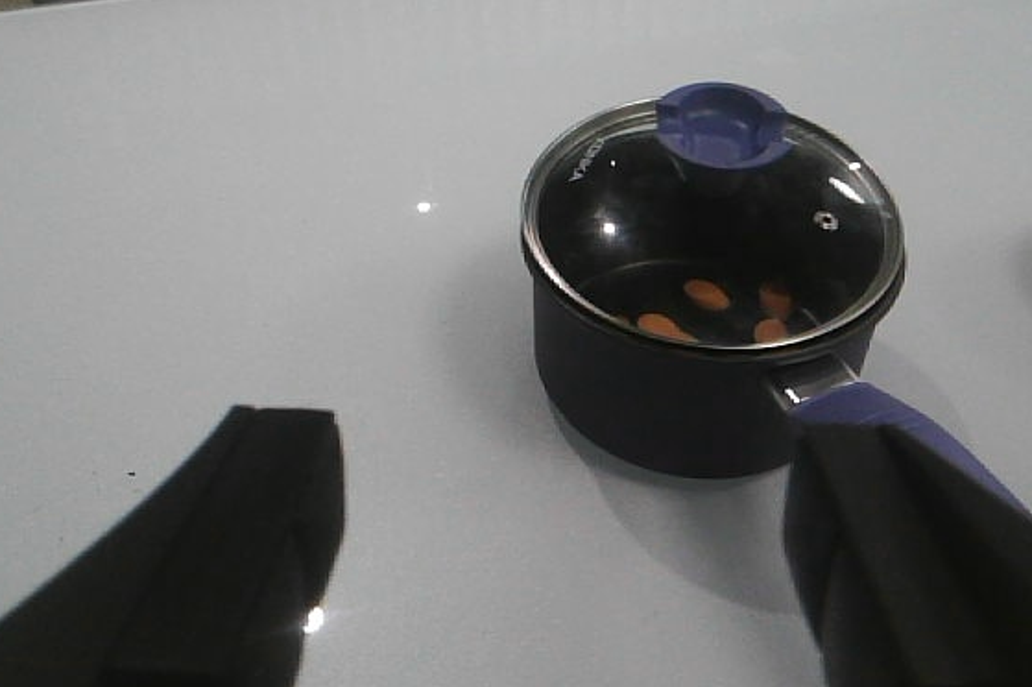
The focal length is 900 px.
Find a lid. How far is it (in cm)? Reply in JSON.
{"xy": [709, 241], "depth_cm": 46.6}
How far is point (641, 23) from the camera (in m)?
0.779
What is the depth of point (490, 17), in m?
0.787
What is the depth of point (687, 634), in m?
0.361
